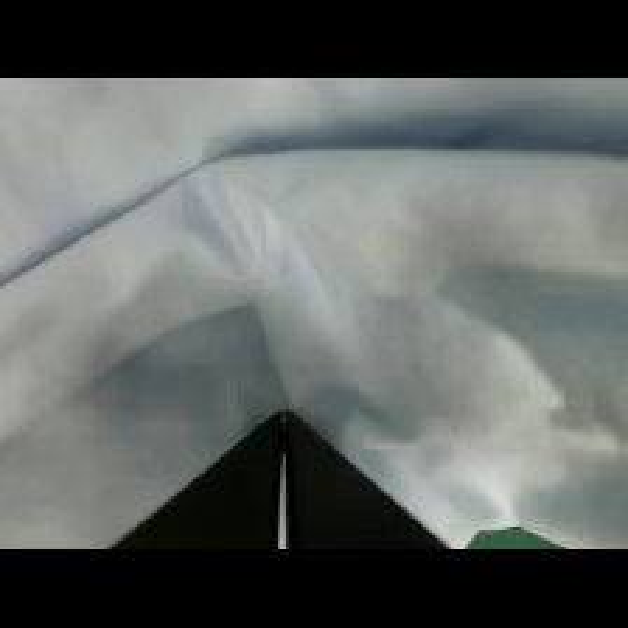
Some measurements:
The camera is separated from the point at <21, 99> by 14 centimetres.
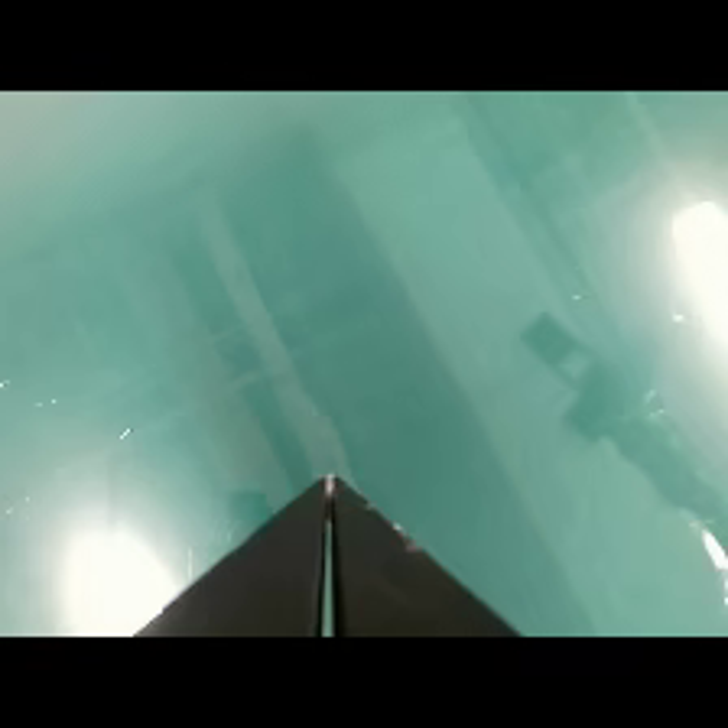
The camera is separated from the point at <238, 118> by 48 centimetres.
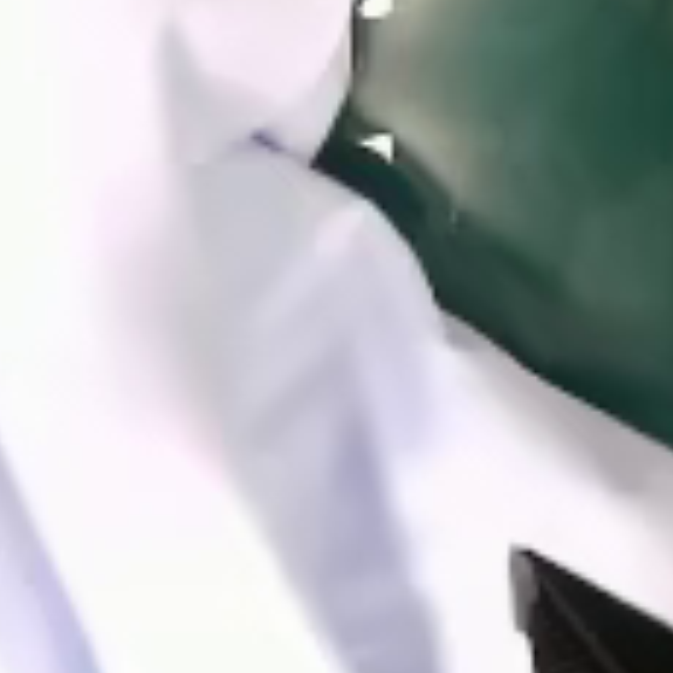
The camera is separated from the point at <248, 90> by 25 centimetres.
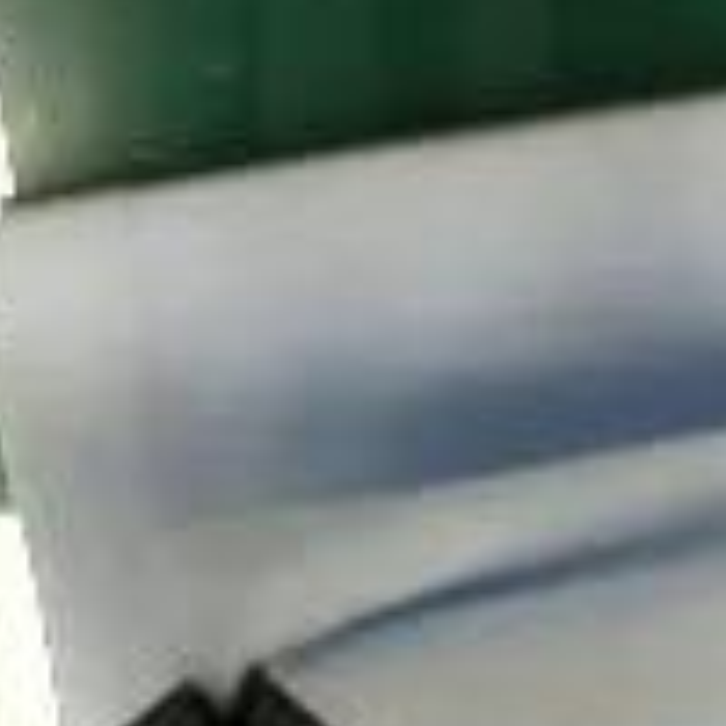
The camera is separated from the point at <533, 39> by 23 centimetres.
